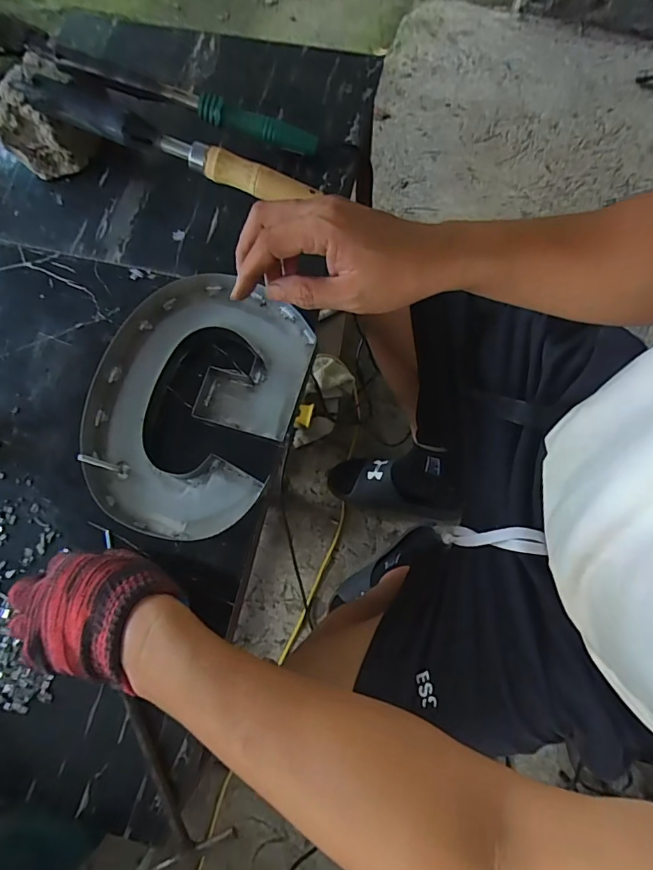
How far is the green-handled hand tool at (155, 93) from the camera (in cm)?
49.4
